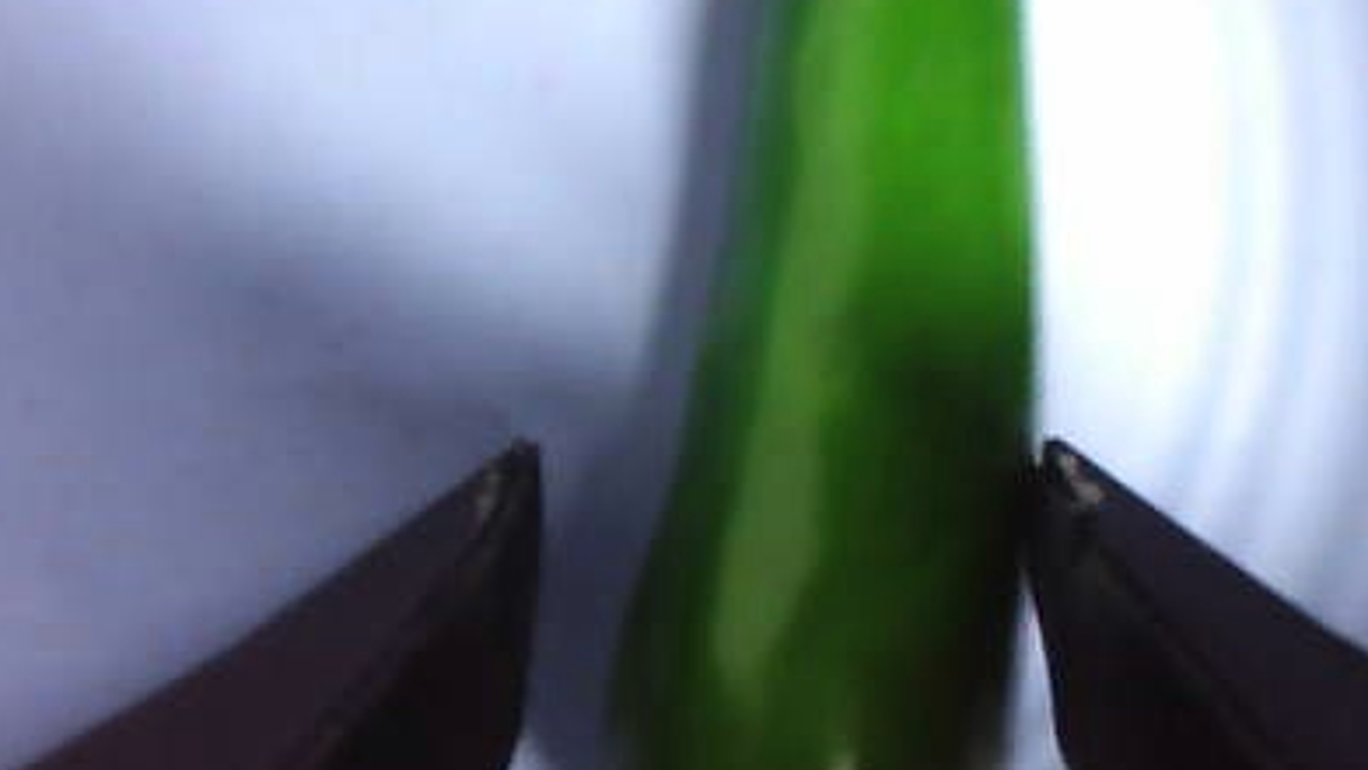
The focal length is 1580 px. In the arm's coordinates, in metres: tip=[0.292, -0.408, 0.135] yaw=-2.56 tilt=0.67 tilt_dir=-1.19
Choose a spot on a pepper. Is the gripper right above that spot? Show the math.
Pepper: at (851, 351)
Spot straight below the gripper: (777, 505)
Error right in the picture ~ 0.007 m
Error up in the picture ~ 0.014 m
Picture right, in the arm's axes = (cos(yaw), sin(yaw)) = (cos(-2.56), sin(-2.56)) = (-0.836, -0.549)
Picture up, in the arm's axes = (-sin(yaw), cos(yaw)) = (0.549, -0.836)
Move = error right * picture right + error up * picture up = 0.007 * (-0.836, -0.549) + 0.014 * (0.549, -0.836) = (0.002, -0.016) m
Target = tip + move = (0.292, -0.408) + (0.002, -0.016) = (0.294, -0.424) m
Distance to move = sqrt(0.002**2 + (-0.016)**2) = 0.016 m
Lined up (within 0.02 m)? 0.016 < 0.02, so yes
